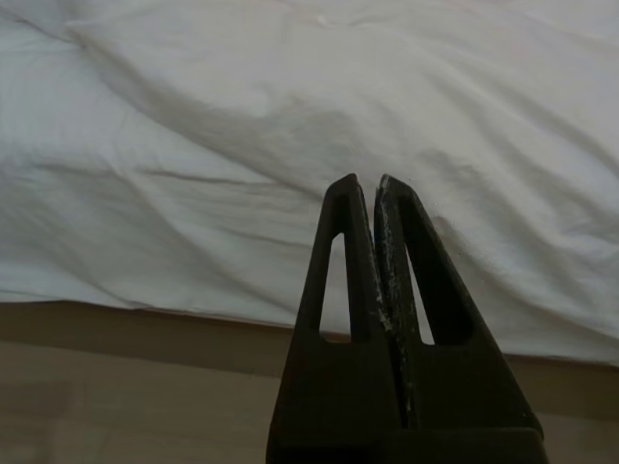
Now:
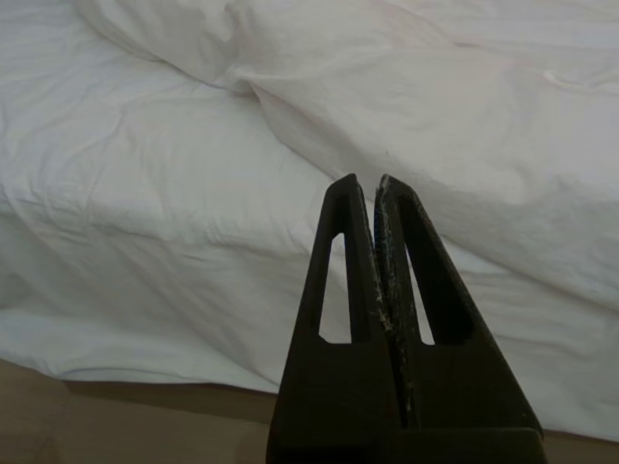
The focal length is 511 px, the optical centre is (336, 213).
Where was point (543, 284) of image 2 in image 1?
[304, 191]
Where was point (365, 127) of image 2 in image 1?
[148, 60]
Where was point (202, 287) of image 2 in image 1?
[36, 206]
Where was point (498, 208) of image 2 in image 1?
[249, 122]
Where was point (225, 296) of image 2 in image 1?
[56, 214]
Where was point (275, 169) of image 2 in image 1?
[92, 102]
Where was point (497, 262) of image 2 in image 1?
[264, 173]
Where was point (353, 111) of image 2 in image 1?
[140, 47]
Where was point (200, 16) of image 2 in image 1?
out of view
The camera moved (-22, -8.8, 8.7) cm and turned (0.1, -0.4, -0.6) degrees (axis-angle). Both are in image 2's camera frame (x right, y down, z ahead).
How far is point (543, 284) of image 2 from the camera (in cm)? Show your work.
Match in image 1: (304, 191)
Lens distortion: small
Without the rotation = (304, 191) rotated by (-0.1, 0.4, 0.6) degrees = (308, 192)
Disparity in x = 308 - 543 = -235 px
Pixels from centre = 308 - 336 = -28 px
Depth = (focal length × move right - pixels from centre × move ahead) / disparity = (511 × (-22) - (-28) × 8.7) / (-235) = (-11242 - (-243.6)) / (-235) = -10998.4 / (-235) = 46.8 cm
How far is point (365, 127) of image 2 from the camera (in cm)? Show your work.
Match in image 1: (148, 60)
Lens distortion: small
Without the rotation = (148, 60) rotated by (-0.1, 0.4, 0.6) degrees = (154, 59)
Disparity in x = 154 - 365 = -211 px
Pixels from centre = 154 - 336 = -182 px
Depth = (focal length × move right - pixels from centre × move ahead) / disparity = (511 × (-22) - (-182) × 8.7) / (-211) = (-11242 - (-1583.4)) / (-211) = -9658.6 / (-211) = 45.8 cm
